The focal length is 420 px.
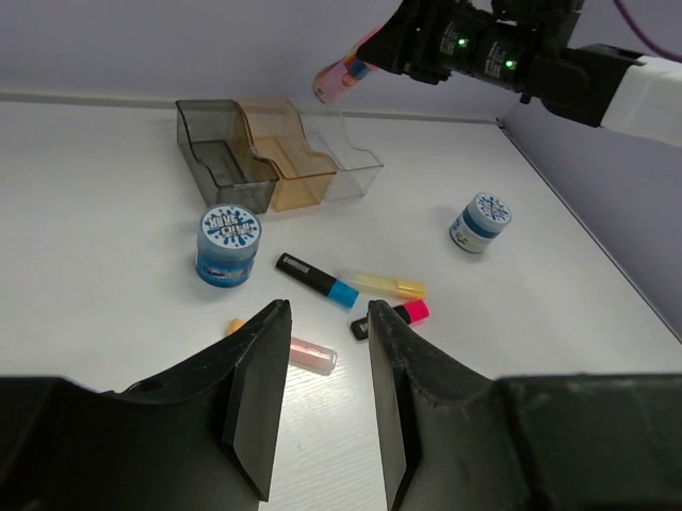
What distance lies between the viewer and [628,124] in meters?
0.351

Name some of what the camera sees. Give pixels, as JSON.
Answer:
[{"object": "clear bin", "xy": [357, 177]}]

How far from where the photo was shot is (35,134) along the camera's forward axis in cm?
50.0

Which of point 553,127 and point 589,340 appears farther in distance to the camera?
point 553,127

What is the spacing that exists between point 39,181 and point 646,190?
3.085 ft

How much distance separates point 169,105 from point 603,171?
798mm

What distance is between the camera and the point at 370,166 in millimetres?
611

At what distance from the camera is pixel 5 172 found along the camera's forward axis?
1.495 feet

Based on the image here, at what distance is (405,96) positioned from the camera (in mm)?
826

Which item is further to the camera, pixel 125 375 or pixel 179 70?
pixel 179 70

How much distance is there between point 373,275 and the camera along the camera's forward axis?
0.531m

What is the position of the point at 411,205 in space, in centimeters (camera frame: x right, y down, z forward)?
(10.7, -8.8, 66.0)

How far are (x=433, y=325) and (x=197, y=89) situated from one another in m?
0.507

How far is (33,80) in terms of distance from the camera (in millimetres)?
551

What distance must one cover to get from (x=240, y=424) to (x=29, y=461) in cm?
5.1

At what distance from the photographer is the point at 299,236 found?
0.543 meters

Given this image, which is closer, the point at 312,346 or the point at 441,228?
the point at 312,346

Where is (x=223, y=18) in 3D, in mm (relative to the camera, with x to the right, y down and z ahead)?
(-169, -341, 579)
